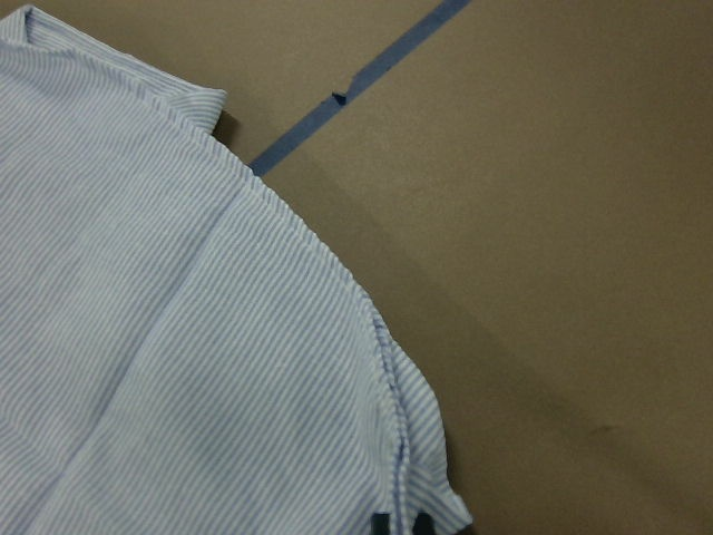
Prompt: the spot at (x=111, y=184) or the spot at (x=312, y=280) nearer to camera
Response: spot at (x=312, y=280)

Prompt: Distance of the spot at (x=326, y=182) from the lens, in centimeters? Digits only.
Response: 21.4

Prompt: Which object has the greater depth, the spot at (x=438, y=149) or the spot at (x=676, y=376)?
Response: spot at (x=438, y=149)

